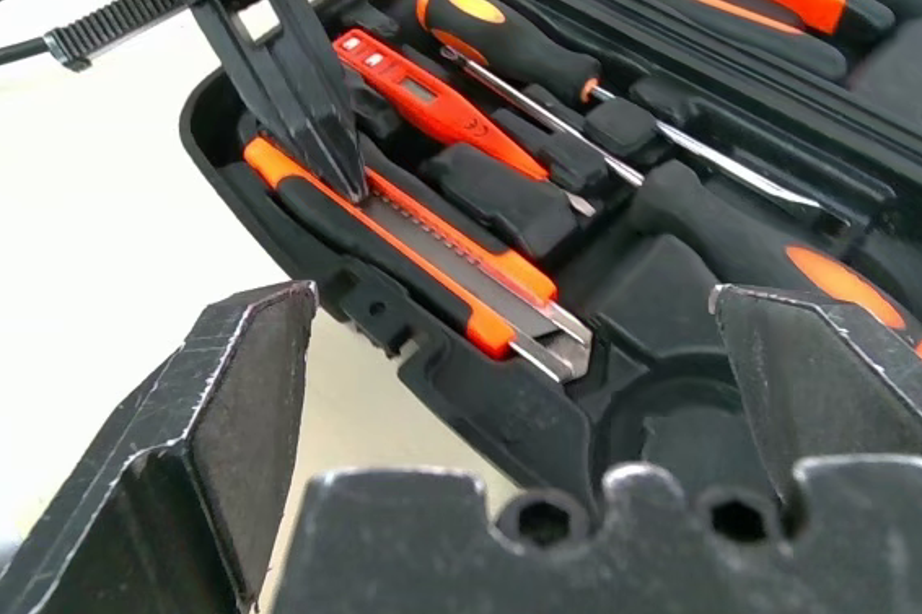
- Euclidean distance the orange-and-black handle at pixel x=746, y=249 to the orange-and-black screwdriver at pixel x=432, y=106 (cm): 11.3
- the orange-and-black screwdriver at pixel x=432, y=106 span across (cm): 1.8
